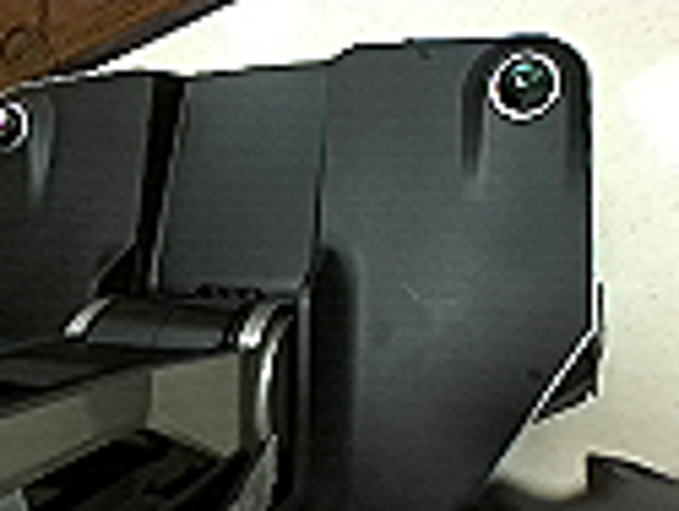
Comparing the point at (290, 475) and the point at (301, 100), the more distant object is the point at (301, 100).
The picture puts the point at (203, 78) at a depth of fifty-four centimetres.
From where the picture was taken, the point at (388, 89) is about forty-four centimetres away.
The z-distance from the camera to the point at (372, 421) is forty-one centimetres.
